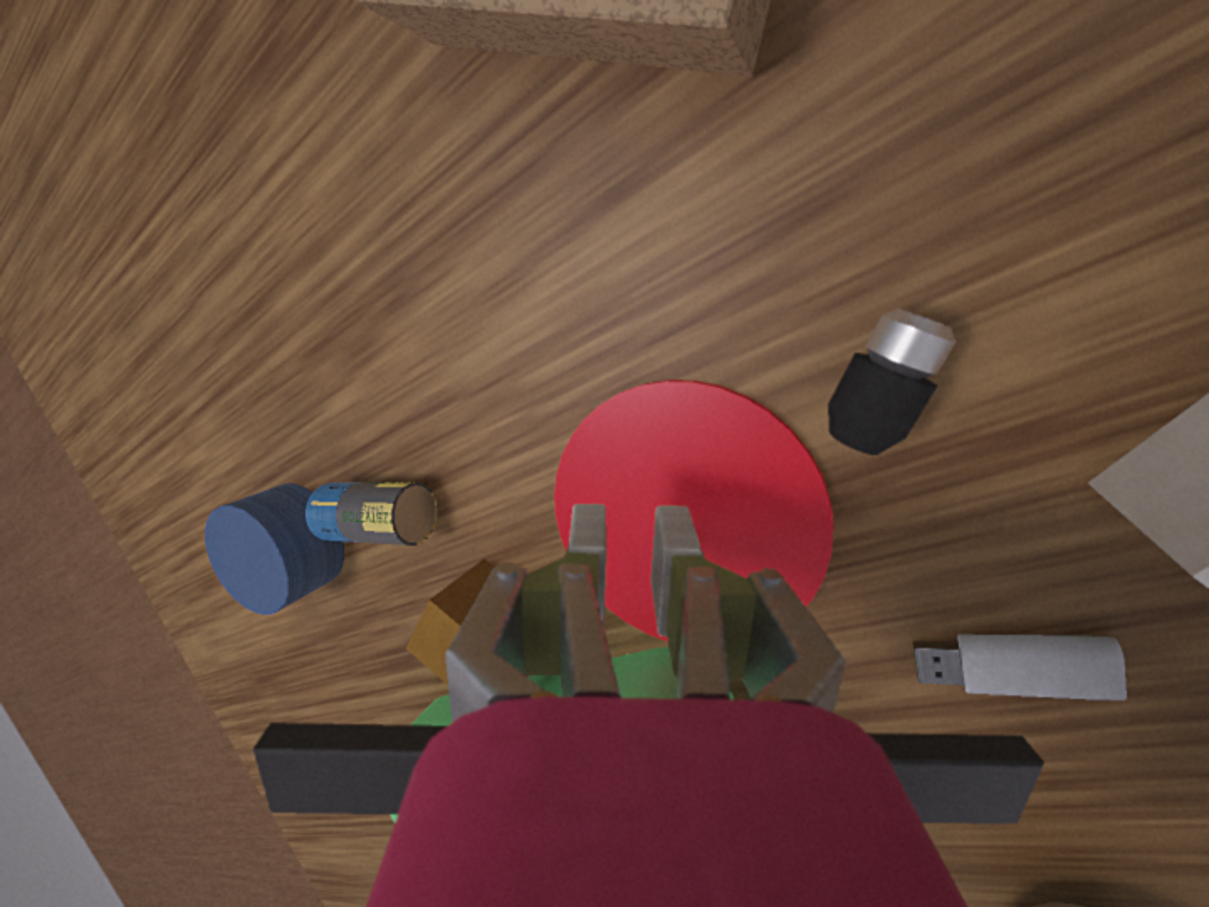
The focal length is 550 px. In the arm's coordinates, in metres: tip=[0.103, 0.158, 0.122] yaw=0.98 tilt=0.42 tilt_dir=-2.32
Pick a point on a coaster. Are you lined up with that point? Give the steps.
Coaster: pixel (704, 469)
Going straight down, the gripper lands at: (664, 503)
Offset right in the picture ~ 0.012 m
Offset up in the picture ~ 0.014 m
Picture right, in the arm's axes = (cos(yaw), sin(yaw)) = (cos(0.98), sin(0.98)) = (0.557, 0.830)
Picture up, in the arm's axes = (-sin(yaw), cos(yaw)) = (-0.830, 0.557)
Move = offset right * picture right + offset up * picture up = 0.012 * (0.557, 0.830) + 0.014 * (-0.830, 0.557) = (-0.005, 0.018) m
Target = tip + move = (0.103, 0.158) + (-0.005, 0.018) = (0.098, 0.176) m
Distance to move = sqrt((-0.005)**2 + 0.018**2) = 0.019 m
Lined up (within 0.02 m)? 0.019 < 0.02, so yes
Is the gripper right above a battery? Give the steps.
Battery: pixel (373, 513)
Going straight down, the gripper lands at: (664, 503)
Offset right in the picture ~ -0.114 m
Offset up in the picture ~ -0.017 m
Picture right, in the arm's axes = (cos(yaw), sin(yaw)) = (cos(0.98), sin(0.98)) = (0.557, 0.830)
Picture up, in the arm's axes = (-sin(yaw), cos(yaw)) = (-0.830, 0.557)
Move = offset right * picture right + offset up * picture up = -0.114 * (0.557, 0.830) + (-0.017) * (-0.830, 0.557) = (-0.049, -0.104) m
Target = tip + move = (0.103, 0.158) + (-0.049, -0.104) = (0.054, 0.054) m
Distance to move = sqrt((-0.049)**2 + (-0.104)**2) = 0.115 m
Lined up (within 0.02 m)? 0.115 >= 0.02, so no
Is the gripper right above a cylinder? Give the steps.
Cylinder: pixel (269, 550)
Going straight down, the gripper lands at: (664, 503)
Offset right in the picture ~ -0.172 m
Offset up in the picture ~ -0.044 m
Picture right, in the arm's axes = (cos(yaw), sin(yaw)) = (cos(0.98), sin(0.98)) = (0.557, 0.830)
Picture up, in the arm's axes = (-sin(yaw), cos(yaw)) = (-0.830, 0.557)
Move = offset right * picture right + offset up * picture up = -0.172 * (0.557, 0.830) + (-0.044) * (-0.830, 0.557) = (-0.059, -0.167) m
Target = tip + move = (0.103, 0.158) + (-0.059, -0.167) = (0.044, -0.009) m
Distance to move = sqrt((-0.059)**2 + (-0.167)**2) = 0.177 m
Lined up (within 0.02 m)? 0.177 >= 0.02, so no
